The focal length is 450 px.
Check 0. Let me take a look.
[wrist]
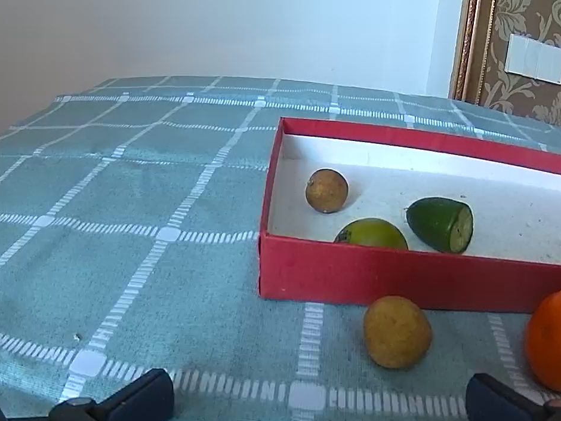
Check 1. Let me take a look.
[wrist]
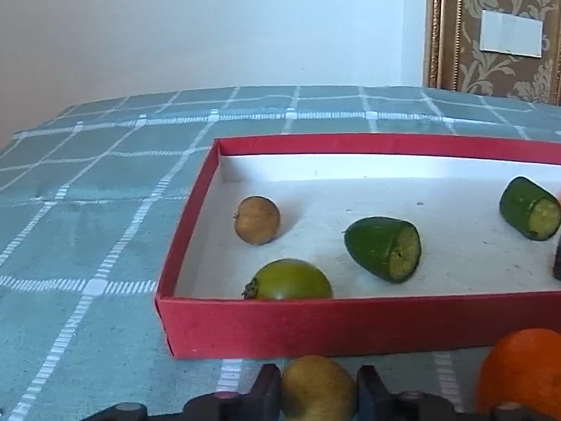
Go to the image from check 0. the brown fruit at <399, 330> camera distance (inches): 6
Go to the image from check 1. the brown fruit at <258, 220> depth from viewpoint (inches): 9
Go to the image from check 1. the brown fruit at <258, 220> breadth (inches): 1
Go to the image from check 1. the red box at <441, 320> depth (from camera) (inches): 7
